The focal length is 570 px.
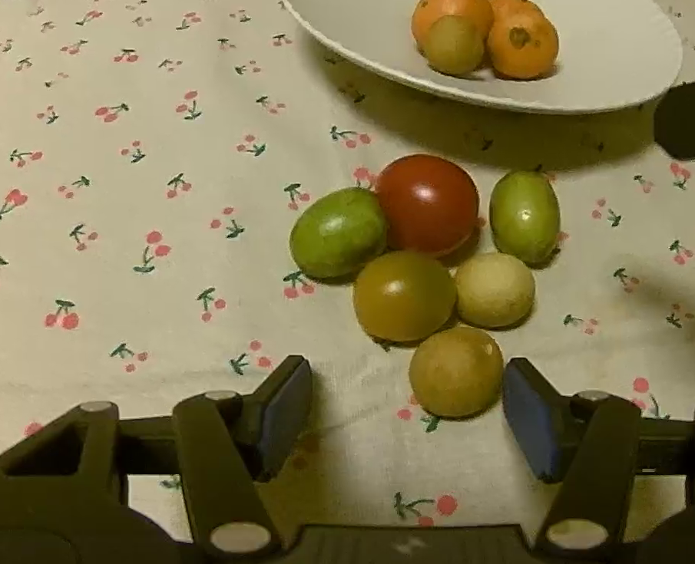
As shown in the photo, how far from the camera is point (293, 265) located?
0.641 ft

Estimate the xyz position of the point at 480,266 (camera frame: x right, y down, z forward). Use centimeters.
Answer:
(4.2, -0.5, 17.9)

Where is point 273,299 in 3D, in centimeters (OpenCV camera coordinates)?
(-2.5, 0.6, 18.7)

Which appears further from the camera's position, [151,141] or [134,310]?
[151,141]

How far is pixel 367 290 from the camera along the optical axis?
0.171 m

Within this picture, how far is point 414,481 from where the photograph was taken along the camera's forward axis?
0.505ft

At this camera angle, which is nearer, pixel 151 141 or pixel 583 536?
pixel 583 536

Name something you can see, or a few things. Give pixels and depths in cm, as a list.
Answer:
- green fruit (339, 232): 18.0 cm
- tan round fruit (456, 370): 15.3 cm
- cherry-print cloth (32, 196): 21.2 cm
- red tomato (428, 205): 18.7 cm
- brownish-green tomato (405, 295): 16.8 cm
- pale yellow fruit (494, 289): 17.6 cm

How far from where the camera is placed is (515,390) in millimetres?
131

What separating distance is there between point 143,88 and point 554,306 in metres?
0.207

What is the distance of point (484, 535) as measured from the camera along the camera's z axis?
0.205ft

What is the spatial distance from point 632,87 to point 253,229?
17.3cm

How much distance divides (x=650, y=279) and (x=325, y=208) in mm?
126

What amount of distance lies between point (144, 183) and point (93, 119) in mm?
57

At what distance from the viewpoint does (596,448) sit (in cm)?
8.1

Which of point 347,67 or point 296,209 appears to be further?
point 347,67

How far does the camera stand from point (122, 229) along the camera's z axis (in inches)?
8.02

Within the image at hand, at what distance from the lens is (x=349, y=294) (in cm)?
19.0
